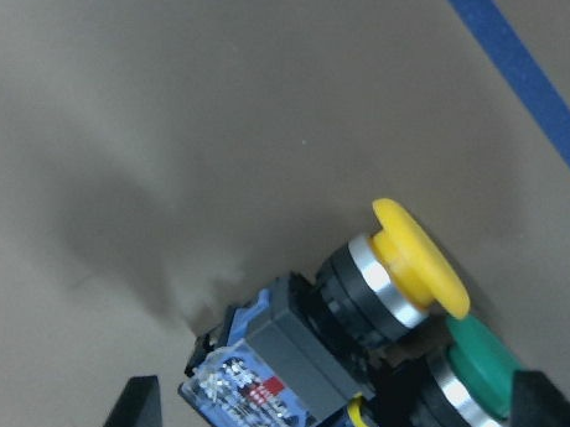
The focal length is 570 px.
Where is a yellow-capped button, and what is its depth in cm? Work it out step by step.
Position in the image: (414, 271)
Edges: (373, 205), (451, 315)
Apparent size = sqrt((451 - 373)^2 + (315 - 205)^2) = 135 px
Real size: about 3.7 cm
Distance = focal length * real size / apparent size = 570 * 3.7 / 135 = 15.6 cm
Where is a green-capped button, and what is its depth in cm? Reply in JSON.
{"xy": [480, 371], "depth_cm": 16.0}
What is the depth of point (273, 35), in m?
0.168
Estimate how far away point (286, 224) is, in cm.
18.1
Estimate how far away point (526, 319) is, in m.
0.187
